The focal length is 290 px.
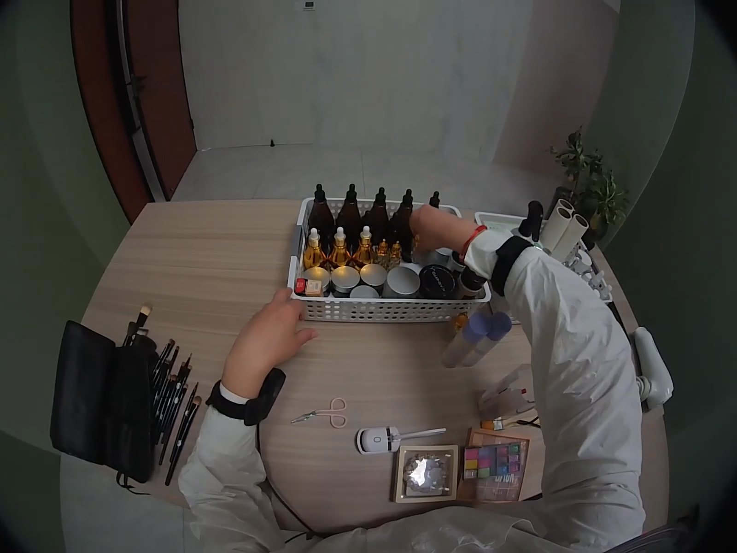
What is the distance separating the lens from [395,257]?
0.527 m

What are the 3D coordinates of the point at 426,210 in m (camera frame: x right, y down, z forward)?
(0.086, -0.098, 0.410)

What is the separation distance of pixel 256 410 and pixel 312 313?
0.213 m

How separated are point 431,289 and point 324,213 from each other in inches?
9.91

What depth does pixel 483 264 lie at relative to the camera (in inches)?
12.30

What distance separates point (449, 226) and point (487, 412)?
0.295 m

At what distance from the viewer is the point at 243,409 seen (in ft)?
0.825

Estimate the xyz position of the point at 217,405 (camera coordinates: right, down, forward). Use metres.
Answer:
(-0.158, 0.139, 0.248)

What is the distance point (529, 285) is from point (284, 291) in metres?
0.301

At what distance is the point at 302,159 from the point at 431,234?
2.170m

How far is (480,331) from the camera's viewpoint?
364mm

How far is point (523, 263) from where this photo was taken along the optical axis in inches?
10.64

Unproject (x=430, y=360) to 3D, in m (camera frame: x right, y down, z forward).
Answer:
(0.103, 0.140, 0.452)

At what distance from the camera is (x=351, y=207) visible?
21.36 inches

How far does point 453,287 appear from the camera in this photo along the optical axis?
1.509 feet

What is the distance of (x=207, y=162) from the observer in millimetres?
2001

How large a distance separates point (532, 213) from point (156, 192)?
2237 mm

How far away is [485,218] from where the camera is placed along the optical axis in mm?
586
